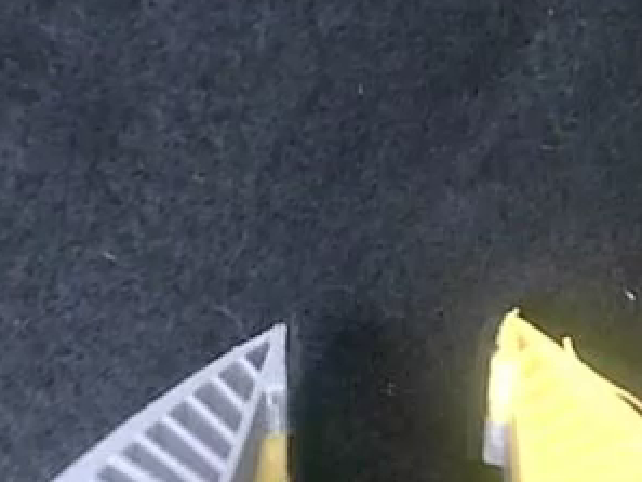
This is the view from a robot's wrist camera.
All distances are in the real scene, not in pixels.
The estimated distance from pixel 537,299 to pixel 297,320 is 1.3 in.
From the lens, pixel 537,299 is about 5.4 in away.
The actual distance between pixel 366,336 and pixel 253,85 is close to 1.5 in.
